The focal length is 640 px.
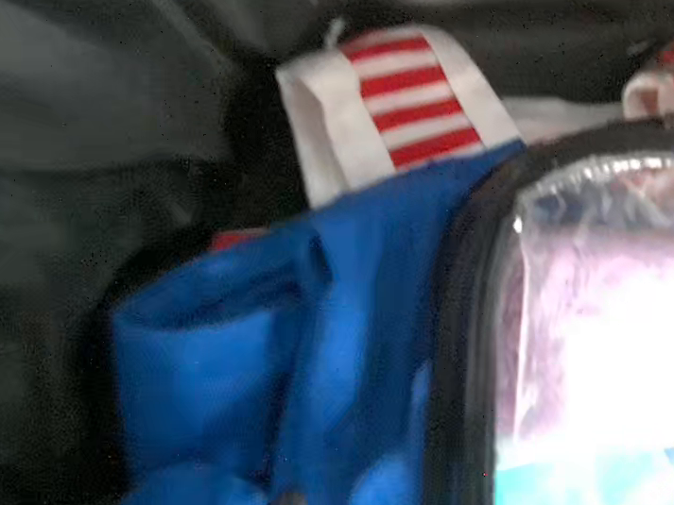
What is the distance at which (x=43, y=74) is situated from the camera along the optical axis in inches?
4.43

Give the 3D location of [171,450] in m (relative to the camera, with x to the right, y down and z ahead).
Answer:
(-0.027, 0.032, 0.131)

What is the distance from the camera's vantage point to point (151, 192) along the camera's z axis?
5.32 inches

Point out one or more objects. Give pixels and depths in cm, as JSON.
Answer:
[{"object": "blue cloth", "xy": [235, 352], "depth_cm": 12.7}, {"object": "red-striped cloth", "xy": [414, 95], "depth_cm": 15.7}]

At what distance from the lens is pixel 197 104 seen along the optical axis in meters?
0.140

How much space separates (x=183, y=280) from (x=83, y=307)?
0.056 ft

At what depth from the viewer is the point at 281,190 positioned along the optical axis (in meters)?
0.159

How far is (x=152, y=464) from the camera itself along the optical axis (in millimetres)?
132

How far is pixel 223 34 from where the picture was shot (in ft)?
0.475

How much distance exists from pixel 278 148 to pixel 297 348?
5.2cm

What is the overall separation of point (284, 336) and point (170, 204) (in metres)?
0.035

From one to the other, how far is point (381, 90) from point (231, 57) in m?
0.034

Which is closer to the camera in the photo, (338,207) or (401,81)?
(338,207)

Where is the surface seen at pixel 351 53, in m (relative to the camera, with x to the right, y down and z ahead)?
(0.004, -0.046, 0.156)

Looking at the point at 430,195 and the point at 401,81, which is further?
the point at 401,81

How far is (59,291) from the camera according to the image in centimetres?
12.3

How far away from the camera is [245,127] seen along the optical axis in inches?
6.19
